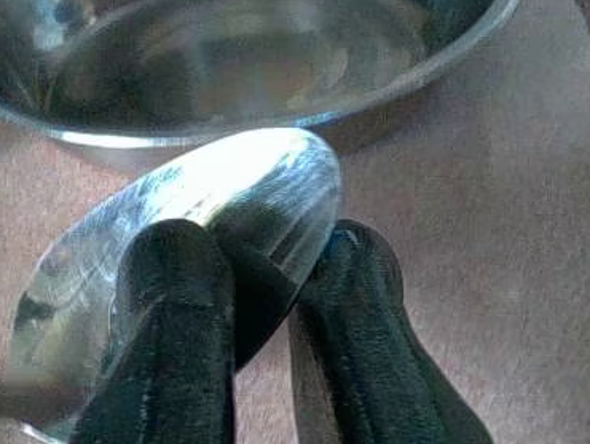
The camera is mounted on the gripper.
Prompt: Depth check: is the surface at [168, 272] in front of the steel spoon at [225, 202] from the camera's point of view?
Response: yes

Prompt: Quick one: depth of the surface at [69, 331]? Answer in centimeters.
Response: 13.0 centimeters

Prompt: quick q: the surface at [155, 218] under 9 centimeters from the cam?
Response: no

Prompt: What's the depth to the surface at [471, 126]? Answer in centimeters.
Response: 18.3 centimeters

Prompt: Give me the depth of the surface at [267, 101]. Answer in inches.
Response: 7.8 inches

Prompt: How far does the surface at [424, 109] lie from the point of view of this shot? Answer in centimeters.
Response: 18.9 centimeters

